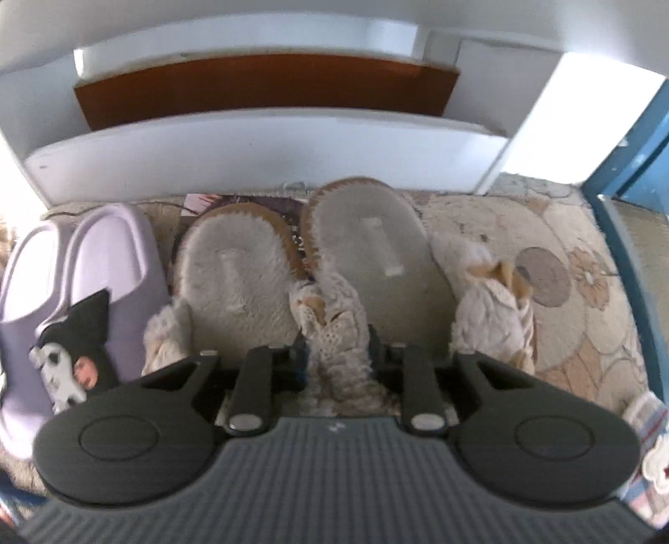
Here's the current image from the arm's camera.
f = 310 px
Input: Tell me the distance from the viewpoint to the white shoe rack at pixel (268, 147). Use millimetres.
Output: 233 mm.
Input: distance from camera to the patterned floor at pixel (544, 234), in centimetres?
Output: 30.1 cm.
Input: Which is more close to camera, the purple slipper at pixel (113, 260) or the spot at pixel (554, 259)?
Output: The purple slipper at pixel (113, 260).
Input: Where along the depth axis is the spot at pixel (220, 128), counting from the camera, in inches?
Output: 8.2 in.
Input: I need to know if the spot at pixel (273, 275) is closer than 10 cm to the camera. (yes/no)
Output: No.
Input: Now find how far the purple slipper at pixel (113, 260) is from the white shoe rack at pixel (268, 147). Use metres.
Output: 0.155 m.
